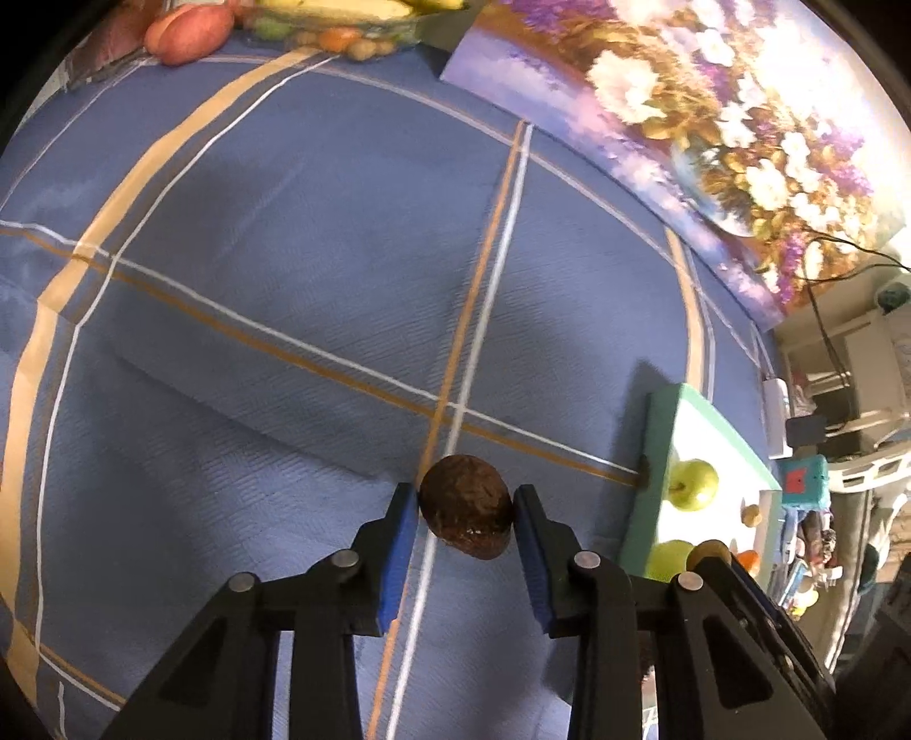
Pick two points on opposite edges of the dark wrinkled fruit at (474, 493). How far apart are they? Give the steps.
Actual span ~ 3.1 cm
Opposite edges: (449, 544), (489, 464)
Span in pixels = sqrt((489 - 449)**2 + (544 - 464)**2) = 89 px
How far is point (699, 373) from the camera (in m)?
0.26
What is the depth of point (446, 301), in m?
0.17
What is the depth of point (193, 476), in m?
0.11
